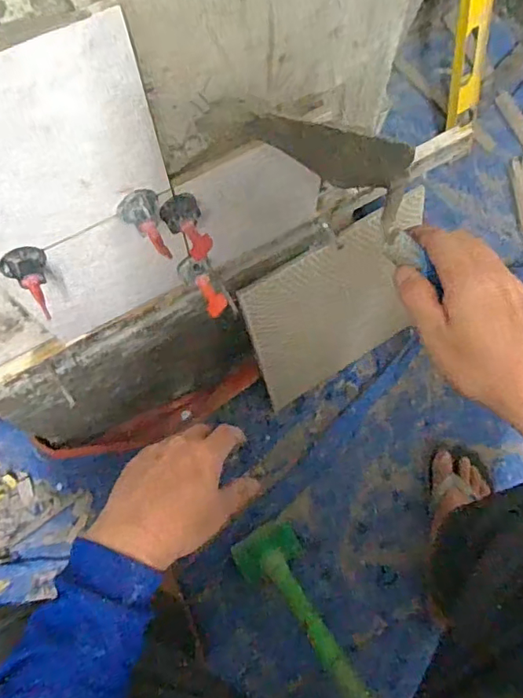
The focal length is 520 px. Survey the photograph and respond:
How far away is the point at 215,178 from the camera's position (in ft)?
1.390

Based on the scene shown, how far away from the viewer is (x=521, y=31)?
1124 millimetres

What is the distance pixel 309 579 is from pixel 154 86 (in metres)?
0.704

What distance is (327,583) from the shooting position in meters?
0.788

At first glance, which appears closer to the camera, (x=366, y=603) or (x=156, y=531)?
(x=156, y=531)

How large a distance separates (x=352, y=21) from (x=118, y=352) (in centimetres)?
42.3

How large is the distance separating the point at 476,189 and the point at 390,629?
0.819 meters

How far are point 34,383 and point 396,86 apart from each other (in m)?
0.973

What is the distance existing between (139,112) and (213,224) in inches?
5.90

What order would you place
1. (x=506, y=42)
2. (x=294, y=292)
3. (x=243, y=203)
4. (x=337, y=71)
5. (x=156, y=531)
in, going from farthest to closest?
(x=506, y=42)
(x=294, y=292)
(x=243, y=203)
(x=337, y=71)
(x=156, y=531)

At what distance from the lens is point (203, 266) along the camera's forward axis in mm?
506

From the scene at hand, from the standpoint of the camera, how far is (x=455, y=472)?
83.5 cm

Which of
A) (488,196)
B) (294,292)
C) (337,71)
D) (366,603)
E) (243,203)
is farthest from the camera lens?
(488,196)

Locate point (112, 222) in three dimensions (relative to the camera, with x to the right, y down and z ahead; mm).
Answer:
(-113, -96, 396)

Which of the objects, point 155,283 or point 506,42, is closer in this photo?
point 155,283

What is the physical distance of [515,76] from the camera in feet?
3.831

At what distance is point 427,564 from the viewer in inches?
31.33

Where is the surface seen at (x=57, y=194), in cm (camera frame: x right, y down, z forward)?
(-13.5, -10.2, 34.4)

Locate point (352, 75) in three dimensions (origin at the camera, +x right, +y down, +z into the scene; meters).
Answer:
(0.077, -0.230, 0.438)

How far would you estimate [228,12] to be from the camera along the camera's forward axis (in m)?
0.322

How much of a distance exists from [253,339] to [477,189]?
0.627 metres

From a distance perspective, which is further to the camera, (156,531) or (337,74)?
(337,74)

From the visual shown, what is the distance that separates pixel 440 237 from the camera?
1.207 ft
